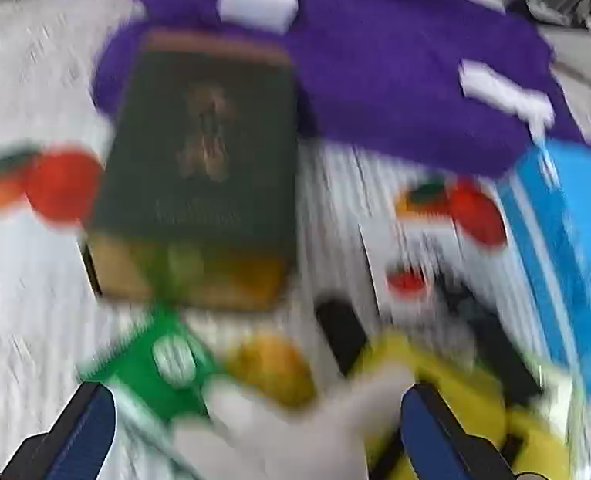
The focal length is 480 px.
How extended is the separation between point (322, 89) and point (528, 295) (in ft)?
0.569

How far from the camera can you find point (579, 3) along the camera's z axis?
1.261 ft

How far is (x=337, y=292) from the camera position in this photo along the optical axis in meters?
0.233

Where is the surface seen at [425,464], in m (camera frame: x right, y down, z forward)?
(0.030, 0.049, 0.095)

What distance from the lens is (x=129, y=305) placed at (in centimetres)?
20.2

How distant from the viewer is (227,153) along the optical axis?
0.180 metres

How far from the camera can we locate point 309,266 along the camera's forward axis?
0.237 meters

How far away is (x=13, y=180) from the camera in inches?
8.57

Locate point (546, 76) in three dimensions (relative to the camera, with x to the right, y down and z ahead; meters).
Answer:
(0.224, -0.146, 0.361)

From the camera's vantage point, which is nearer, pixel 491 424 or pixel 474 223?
pixel 491 424

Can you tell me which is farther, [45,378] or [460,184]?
[460,184]

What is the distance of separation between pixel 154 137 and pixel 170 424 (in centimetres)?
11.4

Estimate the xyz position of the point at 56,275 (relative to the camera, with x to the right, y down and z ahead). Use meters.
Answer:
(-0.110, 0.015, 0.200)

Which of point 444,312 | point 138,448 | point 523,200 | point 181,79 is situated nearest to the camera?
point 138,448

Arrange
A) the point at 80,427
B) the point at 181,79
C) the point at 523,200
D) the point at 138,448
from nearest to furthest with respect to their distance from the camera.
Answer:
the point at 80,427
the point at 138,448
the point at 181,79
the point at 523,200

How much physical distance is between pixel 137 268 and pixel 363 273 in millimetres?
120

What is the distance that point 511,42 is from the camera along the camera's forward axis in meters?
0.390

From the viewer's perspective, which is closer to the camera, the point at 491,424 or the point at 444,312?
the point at 491,424

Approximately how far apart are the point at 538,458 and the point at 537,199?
16.0 cm

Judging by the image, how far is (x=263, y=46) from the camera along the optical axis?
22.1 centimetres

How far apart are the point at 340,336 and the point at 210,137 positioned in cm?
10.9

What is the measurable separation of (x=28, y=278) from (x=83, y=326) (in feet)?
0.123

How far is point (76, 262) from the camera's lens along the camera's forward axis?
8.09 inches
